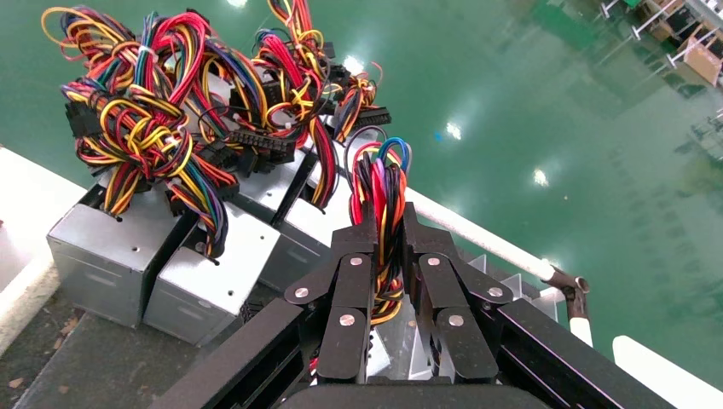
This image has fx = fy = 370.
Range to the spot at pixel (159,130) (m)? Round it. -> Approximately 0.23 m
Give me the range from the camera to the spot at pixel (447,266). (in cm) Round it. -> Approximately 11 cm
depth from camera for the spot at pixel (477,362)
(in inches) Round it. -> Approximately 3 in
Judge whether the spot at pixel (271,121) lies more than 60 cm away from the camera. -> Nope
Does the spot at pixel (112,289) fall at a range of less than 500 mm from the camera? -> Yep
